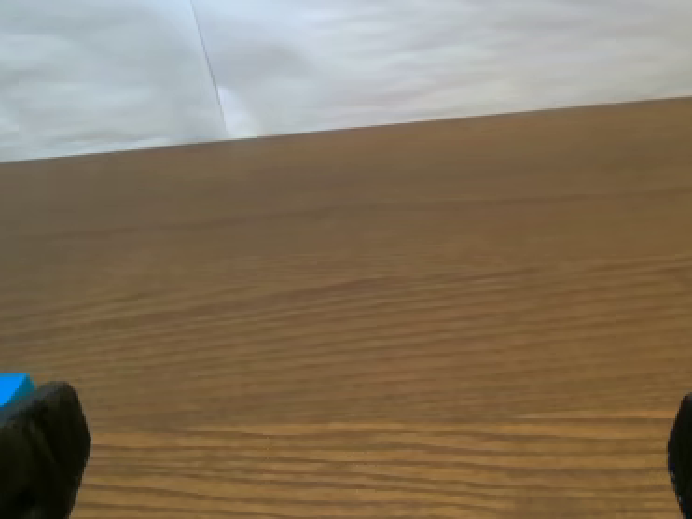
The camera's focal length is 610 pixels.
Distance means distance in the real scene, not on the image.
The estimated distance from the spot at (148, 236) to the spot at (155, 8) is 23 centimetres.
In this image, the depth of the spot at (94, 245) is roughly 52 centimetres.
Given the spot at (148, 236) and the spot at (185, 30), the farther one from the lens is the spot at (185, 30).
The depth gap between the spot at (275, 230) and the farther spot at (155, 8) is 10 centimetres.
The spot at (12, 495) lies at roughly 8 centimetres from the camera.
By my estimate, the spot at (56, 51) is 63 centimetres from the camera.
Measured point to point, the spot at (275, 230) and the spot at (185, 30) are 25 centimetres apart.
The spot at (94, 245) lies at a distance from the spot at (12, 495) of about 47 centimetres.
